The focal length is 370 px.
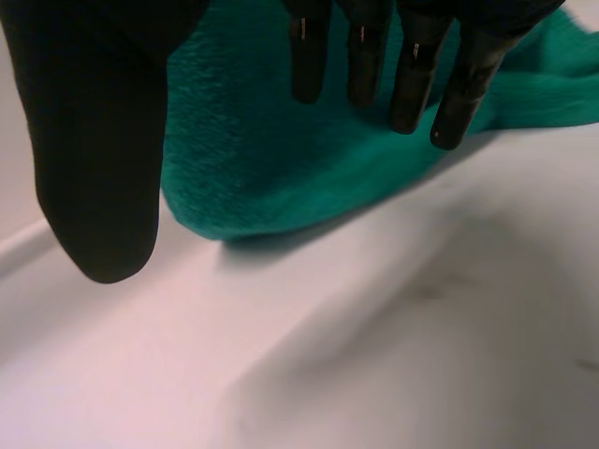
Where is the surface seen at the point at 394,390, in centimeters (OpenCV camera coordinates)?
(3.5, 6.1, 13.2)

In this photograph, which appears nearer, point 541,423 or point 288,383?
point 541,423

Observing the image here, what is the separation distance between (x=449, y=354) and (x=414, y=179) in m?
0.111

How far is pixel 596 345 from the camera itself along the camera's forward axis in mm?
118

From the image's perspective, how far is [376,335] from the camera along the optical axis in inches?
5.98

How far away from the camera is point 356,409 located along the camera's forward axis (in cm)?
13.3

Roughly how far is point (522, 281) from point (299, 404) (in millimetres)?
101

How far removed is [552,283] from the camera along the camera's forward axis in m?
0.140

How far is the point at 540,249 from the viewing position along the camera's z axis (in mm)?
153

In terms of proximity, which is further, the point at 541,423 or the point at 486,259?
the point at 486,259

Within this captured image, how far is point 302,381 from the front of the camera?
0.492ft

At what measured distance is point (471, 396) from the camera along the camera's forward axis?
0.121m

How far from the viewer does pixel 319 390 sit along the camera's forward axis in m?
0.144

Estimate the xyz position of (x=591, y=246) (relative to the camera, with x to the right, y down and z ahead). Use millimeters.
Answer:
(118, 10, 146)

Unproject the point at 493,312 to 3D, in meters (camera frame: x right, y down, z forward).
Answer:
(0.075, 0.035, 0.139)

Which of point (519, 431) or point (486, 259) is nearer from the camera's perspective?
point (519, 431)

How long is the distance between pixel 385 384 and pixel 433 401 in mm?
18

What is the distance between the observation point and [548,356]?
0.396 ft

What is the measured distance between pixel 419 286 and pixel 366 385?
0.049m

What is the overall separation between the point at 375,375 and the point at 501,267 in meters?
0.069
